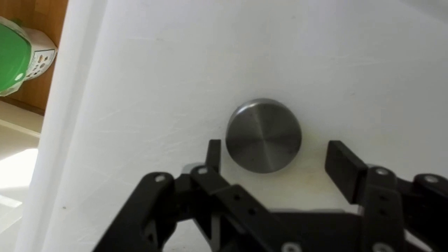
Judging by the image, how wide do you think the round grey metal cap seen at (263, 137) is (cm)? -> Around 4 centimeters
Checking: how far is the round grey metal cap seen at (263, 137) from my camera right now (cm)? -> Around 15 centimeters
